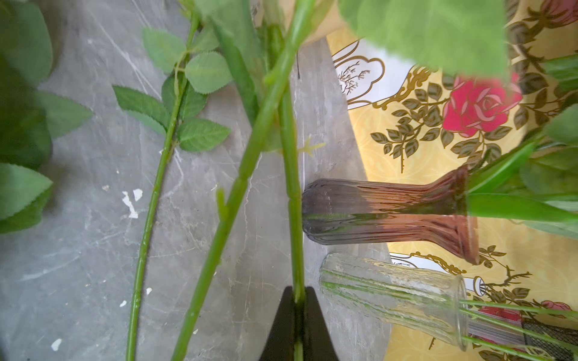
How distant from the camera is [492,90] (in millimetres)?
347

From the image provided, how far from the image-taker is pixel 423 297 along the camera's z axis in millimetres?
250

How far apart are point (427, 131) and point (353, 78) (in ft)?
0.631

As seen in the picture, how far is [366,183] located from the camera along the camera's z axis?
0.284 m

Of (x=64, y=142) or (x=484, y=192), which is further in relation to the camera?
(x=484, y=192)

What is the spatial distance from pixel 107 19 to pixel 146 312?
0.774ft

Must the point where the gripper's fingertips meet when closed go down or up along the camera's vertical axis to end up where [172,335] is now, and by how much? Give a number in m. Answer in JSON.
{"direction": "down", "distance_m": 0.084}

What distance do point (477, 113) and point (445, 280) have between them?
0.975ft

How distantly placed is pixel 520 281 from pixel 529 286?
0.71 inches

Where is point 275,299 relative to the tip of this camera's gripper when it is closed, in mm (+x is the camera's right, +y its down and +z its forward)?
(-28, 103, 188)

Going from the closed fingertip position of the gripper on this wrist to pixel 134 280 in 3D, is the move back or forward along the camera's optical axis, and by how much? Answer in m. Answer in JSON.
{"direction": "forward", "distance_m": 0.078}

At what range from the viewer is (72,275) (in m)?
0.148

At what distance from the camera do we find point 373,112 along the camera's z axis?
0.473m

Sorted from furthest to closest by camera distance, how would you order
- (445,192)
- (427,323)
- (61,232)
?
1. (427,323)
2. (445,192)
3. (61,232)

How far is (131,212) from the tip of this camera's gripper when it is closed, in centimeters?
16.5

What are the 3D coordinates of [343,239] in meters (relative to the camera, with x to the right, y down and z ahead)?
(0.068, 0.075, 0.282)

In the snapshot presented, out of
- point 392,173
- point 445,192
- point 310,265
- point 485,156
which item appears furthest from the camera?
point 392,173

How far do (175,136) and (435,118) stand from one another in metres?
0.460

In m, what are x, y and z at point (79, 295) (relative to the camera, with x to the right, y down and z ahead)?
(-0.160, 0.078, 0.150)

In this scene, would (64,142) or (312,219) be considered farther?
(312,219)

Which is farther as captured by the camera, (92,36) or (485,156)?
(485,156)

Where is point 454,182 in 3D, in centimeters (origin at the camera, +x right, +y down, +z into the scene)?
(15.7, 0.1, 20.1)

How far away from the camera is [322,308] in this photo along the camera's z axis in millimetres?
355

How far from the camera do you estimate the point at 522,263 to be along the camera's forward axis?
1.427ft

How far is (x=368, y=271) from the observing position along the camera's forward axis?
31.2 centimetres

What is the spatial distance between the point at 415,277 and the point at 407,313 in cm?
4.4

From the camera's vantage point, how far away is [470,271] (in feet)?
1.658
